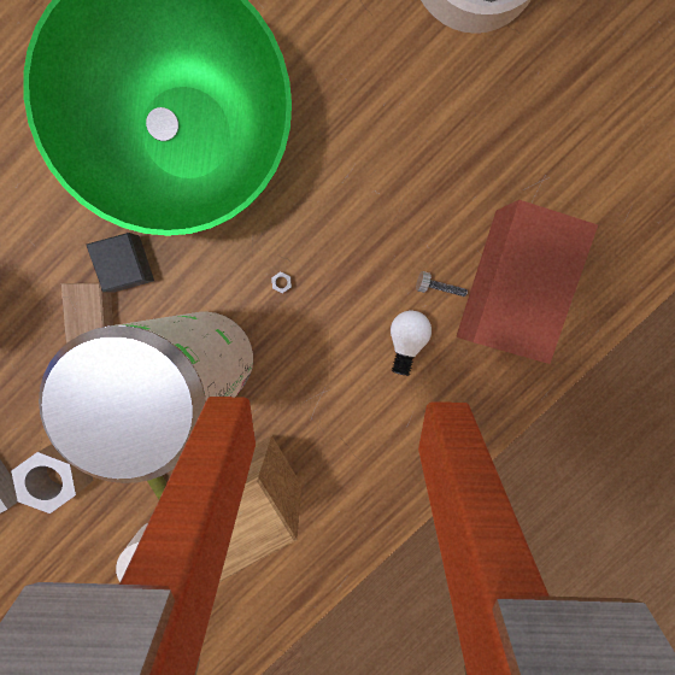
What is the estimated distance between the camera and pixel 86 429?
0.148 m

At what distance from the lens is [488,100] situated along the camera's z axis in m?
0.258

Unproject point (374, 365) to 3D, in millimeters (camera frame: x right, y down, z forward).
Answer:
(27, 21, 276)

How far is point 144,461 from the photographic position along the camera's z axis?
15.1cm

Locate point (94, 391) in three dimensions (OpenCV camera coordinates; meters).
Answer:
(-0.095, 0.021, 0.147)

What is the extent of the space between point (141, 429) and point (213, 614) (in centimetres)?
23.1

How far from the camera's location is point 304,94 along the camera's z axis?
251mm

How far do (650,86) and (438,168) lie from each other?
16.0 centimetres

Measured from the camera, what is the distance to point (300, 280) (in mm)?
266

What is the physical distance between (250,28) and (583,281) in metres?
0.277

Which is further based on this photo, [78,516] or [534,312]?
[78,516]

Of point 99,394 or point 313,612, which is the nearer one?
point 99,394

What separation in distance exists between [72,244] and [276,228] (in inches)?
5.48

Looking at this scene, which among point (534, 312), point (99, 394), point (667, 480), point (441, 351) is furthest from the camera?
point (667, 480)

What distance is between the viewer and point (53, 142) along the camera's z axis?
0.213 meters

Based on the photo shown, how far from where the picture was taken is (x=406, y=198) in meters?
0.263

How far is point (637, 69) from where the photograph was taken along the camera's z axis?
261mm

